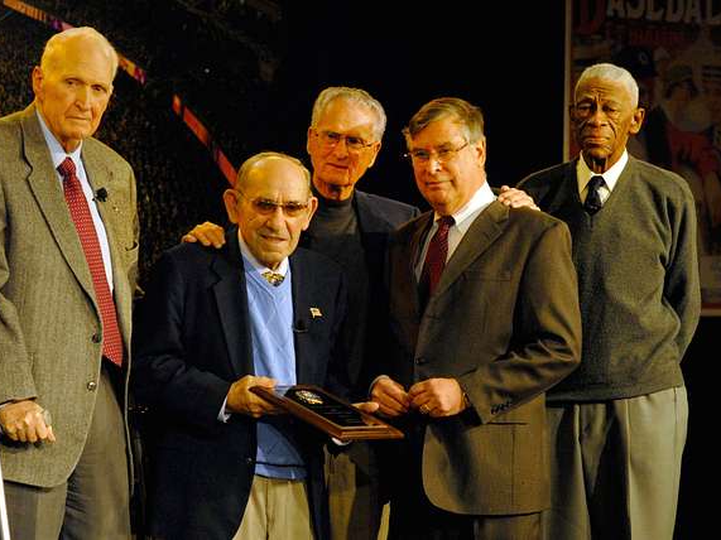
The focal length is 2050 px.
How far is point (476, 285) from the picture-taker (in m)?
5.54

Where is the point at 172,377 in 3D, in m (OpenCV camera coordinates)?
(-0.49, 0.28, 5.35)

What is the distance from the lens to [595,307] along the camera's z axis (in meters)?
6.27

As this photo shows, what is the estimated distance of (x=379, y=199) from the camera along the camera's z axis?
6851 millimetres

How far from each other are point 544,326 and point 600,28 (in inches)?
155

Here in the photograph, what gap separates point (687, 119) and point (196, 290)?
14.7 feet

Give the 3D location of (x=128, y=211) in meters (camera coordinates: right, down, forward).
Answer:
(-0.69, -0.17, 6.07)

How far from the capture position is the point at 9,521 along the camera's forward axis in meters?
5.37

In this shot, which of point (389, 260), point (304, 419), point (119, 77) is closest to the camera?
point (304, 419)

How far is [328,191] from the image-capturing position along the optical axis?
6627mm

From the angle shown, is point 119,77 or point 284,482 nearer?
point 284,482

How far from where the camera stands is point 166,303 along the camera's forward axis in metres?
5.46

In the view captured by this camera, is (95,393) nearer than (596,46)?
Yes

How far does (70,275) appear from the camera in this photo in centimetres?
553

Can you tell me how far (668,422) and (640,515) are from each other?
1.00ft

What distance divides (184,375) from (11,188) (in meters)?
0.69

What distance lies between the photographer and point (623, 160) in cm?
651

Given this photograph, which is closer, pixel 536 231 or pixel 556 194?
pixel 536 231

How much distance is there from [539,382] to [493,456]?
23 centimetres

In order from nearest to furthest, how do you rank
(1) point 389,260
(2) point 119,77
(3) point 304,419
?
(3) point 304,419 < (1) point 389,260 < (2) point 119,77

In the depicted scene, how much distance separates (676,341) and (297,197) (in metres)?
1.65

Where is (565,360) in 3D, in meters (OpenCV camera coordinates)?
(0.55, 0.24, 5.48)

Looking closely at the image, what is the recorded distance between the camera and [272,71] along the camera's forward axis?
840 centimetres
